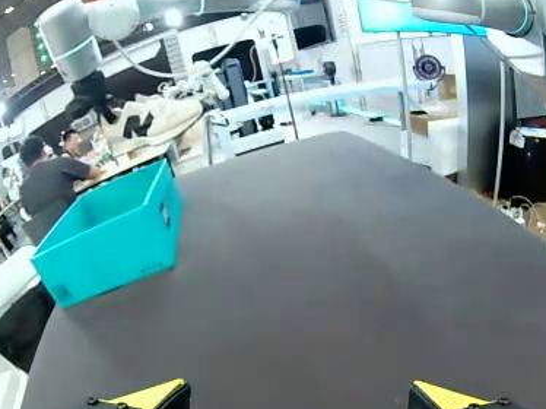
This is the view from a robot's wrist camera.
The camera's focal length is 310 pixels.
what depth is the point at (432, 59) at Answer: About 105.1 inches from the camera.
How far into the scene is the point at (196, 157), counting from the camera? Answer: The camera is 107.3 inches from the point at (196, 157).
The point at (489, 381) vs the point at (276, 244): is the first one farther from the camera? Answer: No
